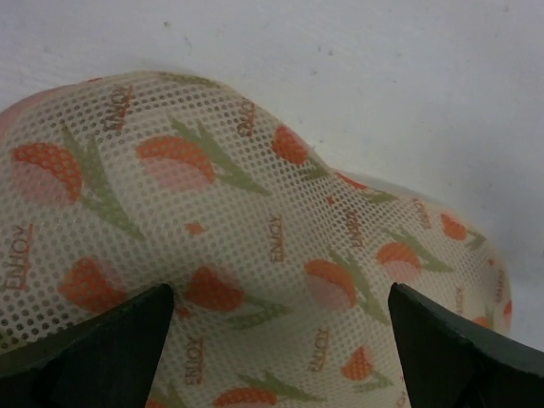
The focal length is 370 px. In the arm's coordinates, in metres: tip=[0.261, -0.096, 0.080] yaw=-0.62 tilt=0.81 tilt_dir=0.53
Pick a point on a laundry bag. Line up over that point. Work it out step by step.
Laundry bag: pixel (261, 218)
Spot straight below the gripper: (276, 286)
Offset right in the image ≈ -0.005 m
Offset up in the image ≈ 0.027 m
Image right, in the arm's axes = (cos(yaw), sin(yaw)) = (cos(-0.62), sin(-0.62)) = (0.814, -0.581)
Image up, in the arm's axes = (-sin(yaw), cos(yaw)) = (0.581, 0.814)
Move = offset right × image right + offset up × image up = -0.005 × (0.814, -0.581) + 0.027 × (0.581, 0.814) = (0.012, 0.025) m
Target = tip + move = (0.261, -0.096) + (0.012, 0.025) = (0.273, -0.071) m
Distance to move = √(0.012² + 0.025²) = 0.028 m
Lined up before moving (within 0.02 m)? 0.028 ≥ 0.02, so no
